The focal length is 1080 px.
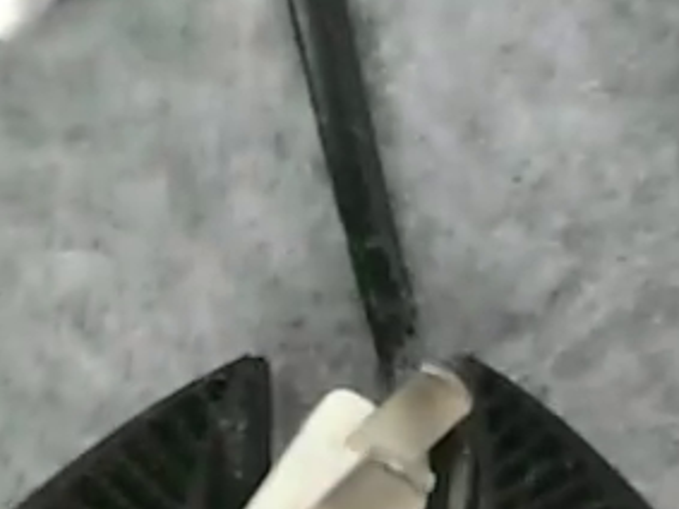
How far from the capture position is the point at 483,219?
11.4 centimetres

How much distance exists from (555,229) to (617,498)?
2.8 cm

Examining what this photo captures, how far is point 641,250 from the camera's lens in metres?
0.115

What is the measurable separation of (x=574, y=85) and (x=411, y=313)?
30mm

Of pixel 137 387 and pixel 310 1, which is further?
pixel 137 387

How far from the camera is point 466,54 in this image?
10.6cm

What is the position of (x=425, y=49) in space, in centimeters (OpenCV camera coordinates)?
(0.9, -2.0, 10.6)

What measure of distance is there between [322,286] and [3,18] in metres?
0.043

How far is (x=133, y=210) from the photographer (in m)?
0.114

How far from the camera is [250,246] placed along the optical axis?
116 mm

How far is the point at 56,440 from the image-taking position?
0.418 feet

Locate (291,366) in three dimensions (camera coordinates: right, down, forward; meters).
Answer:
(-0.005, 0.013, 0.122)

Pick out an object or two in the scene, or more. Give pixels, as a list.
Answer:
- black cable [322, 104]

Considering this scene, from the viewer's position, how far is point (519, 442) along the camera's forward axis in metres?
0.109

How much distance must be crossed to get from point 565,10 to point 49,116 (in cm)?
5.2

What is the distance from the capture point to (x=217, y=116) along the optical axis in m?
0.109
